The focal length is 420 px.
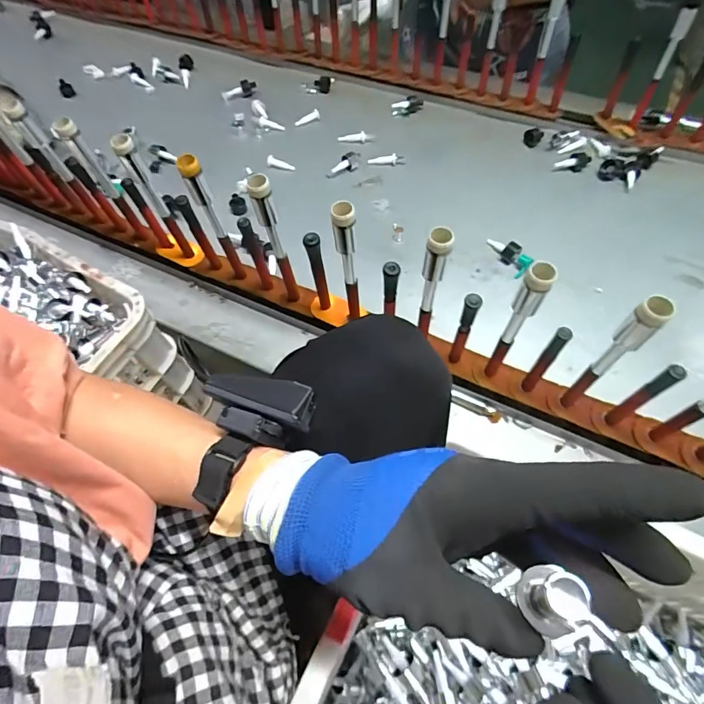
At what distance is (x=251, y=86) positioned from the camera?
0.975 m

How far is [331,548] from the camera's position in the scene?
20.4 cm

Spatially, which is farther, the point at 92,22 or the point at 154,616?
the point at 92,22

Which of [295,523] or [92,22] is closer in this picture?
[295,523]

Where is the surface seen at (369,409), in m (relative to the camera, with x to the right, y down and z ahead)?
(0.014, 0.048, 0.351)

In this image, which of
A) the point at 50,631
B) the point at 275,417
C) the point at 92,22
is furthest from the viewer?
the point at 92,22

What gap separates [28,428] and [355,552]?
178mm

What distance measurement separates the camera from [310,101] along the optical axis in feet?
3.253

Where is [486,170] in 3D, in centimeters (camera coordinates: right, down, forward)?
(27.0, -36.5, 84.2)

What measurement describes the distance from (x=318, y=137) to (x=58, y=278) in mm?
600

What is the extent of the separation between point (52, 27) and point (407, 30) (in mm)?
1007

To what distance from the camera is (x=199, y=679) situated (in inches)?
10.18

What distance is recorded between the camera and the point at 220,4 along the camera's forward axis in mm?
1201

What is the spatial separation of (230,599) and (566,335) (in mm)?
402

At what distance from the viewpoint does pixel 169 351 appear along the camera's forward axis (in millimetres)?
633

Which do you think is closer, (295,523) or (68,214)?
(295,523)

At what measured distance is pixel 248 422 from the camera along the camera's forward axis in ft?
0.840

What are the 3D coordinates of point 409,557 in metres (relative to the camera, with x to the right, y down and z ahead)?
(0.026, 0.095, 0.193)

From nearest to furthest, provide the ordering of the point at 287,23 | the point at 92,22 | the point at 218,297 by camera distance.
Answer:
1. the point at 218,297
2. the point at 92,22
3. the point at 287,23

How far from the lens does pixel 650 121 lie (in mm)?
864

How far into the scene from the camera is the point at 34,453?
222 mm

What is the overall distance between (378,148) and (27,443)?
847mm

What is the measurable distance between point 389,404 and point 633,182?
29.56 inches
